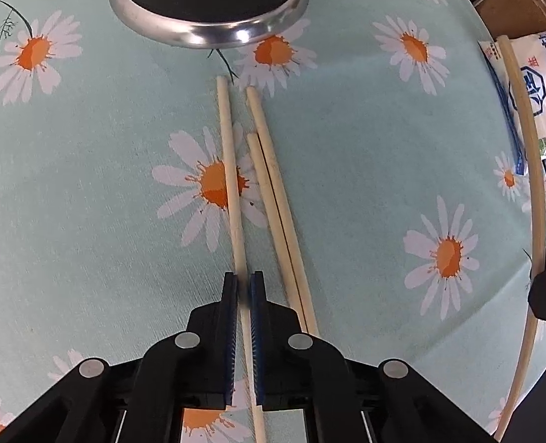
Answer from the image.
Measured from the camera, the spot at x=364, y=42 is 15.6cm away.
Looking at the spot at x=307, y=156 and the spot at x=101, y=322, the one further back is the spot at x=307, y=156.
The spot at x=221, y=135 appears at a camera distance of 13.4cm.
